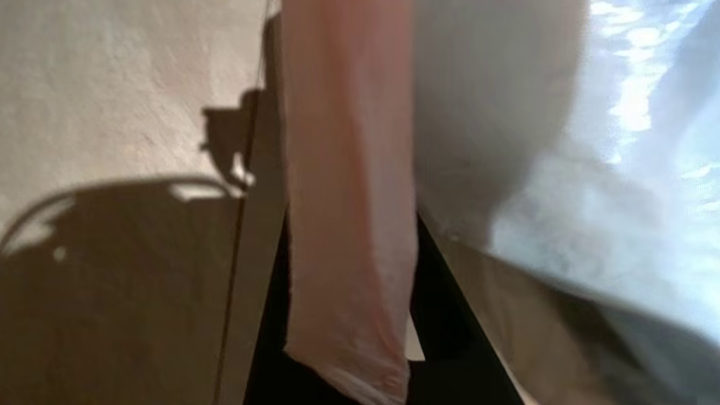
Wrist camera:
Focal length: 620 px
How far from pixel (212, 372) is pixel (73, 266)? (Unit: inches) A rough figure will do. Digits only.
4

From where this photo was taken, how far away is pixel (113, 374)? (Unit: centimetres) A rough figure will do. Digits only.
34

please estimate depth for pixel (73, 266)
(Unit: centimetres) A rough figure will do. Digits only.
35

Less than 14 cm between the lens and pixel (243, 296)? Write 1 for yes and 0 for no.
0

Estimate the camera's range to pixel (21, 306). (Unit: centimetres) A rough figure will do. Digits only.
34

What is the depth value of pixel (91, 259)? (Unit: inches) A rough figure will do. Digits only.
14

